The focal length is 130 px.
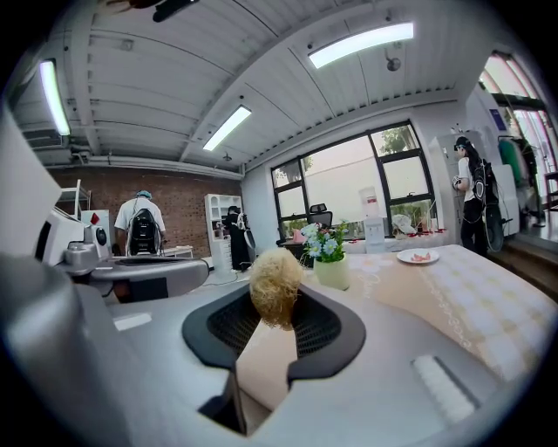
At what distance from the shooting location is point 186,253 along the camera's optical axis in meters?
2.213

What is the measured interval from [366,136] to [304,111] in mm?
1396

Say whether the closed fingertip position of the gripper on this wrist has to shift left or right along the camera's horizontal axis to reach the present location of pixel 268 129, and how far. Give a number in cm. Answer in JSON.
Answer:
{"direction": "left", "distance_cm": 21.0}

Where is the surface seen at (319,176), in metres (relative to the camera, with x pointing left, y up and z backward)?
(-0.960, 0.978, -2.923)

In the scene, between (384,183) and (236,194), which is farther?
(236,194)

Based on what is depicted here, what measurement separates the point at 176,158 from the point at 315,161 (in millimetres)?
3458

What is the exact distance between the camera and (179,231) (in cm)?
259.4

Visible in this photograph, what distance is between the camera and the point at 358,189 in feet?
7.917

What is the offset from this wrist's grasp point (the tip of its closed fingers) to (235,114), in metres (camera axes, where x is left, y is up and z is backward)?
(0.589, 1.507, -1.409)

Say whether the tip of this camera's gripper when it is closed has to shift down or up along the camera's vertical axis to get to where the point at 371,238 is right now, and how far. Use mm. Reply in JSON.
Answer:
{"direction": "down", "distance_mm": 271}

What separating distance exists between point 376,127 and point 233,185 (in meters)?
4.000

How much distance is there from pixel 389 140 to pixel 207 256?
189.60 inches

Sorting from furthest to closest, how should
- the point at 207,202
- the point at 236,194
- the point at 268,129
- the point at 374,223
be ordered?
the point at 236,194 → the point at 207,202 → the point at 268,129 → the point at 374,223

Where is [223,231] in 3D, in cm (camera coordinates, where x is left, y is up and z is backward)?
(141.3, -33.8, -323.9)

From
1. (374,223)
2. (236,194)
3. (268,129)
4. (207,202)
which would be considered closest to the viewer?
(374,223)

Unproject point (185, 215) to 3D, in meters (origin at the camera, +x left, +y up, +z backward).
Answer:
(2.212, 0.082, -2.748)

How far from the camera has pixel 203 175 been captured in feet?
10.457

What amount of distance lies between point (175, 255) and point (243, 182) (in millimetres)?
2881

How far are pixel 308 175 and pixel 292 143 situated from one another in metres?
0.838

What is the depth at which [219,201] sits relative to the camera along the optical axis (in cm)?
322.3

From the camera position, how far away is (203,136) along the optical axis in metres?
2.201

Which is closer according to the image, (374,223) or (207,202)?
(374,223)

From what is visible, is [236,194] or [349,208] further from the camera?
[236,194]

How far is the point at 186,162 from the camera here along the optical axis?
2.861 m

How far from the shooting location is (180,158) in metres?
2.456

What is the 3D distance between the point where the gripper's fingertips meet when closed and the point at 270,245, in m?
3.578

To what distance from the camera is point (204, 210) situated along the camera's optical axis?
10.286 feet
